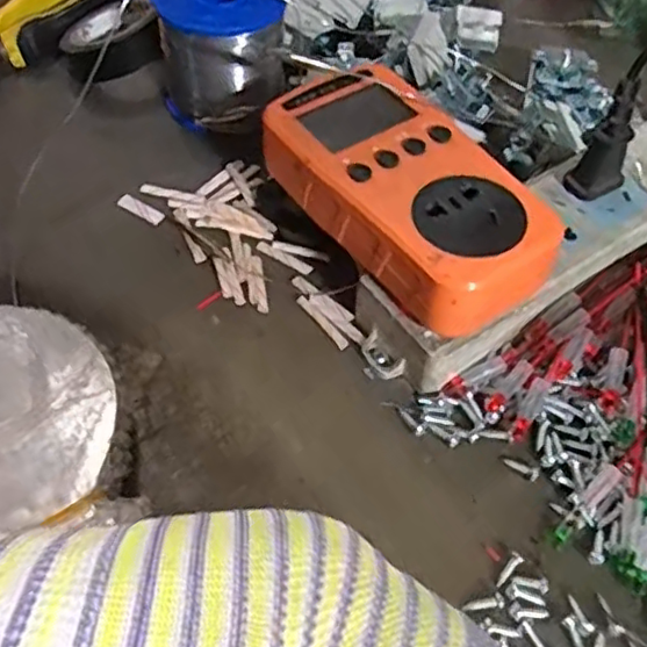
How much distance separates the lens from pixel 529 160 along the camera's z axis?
35.6 cm

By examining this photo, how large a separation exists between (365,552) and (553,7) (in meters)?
0.431

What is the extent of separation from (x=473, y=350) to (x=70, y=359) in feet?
0.515

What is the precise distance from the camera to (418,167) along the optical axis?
280 mm

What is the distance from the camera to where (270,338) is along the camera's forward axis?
0.315 meters

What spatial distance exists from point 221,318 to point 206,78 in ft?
0.440

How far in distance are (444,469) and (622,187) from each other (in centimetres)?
15.5

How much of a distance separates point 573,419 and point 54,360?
20.6 cm

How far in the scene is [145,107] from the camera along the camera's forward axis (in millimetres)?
398

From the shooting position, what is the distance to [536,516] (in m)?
0.270

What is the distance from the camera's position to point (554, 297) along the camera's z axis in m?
0.298

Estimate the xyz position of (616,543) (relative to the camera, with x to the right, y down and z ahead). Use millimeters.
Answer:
(108, 81, 263)

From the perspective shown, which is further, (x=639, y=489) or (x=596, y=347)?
(x=596, y=347)

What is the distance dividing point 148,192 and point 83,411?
5.36 inches

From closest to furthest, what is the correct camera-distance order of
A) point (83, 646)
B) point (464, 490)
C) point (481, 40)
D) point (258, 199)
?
point (83, 646) < point (464, 490) < point (258, 199) < point (481, 40)

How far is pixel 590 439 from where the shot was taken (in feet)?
0.937

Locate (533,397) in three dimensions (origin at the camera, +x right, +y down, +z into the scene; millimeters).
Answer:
(85, 30, 287)

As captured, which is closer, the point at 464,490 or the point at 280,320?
the point at 464,490

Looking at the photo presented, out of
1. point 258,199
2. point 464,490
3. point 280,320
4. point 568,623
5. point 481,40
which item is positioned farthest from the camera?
point 481,40

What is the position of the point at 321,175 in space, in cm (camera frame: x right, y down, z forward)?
(-0.1, -5.8, 28.1)

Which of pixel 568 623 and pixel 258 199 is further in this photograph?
pixel 258 199

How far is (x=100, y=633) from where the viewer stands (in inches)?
4.96

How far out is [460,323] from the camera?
0.260 m
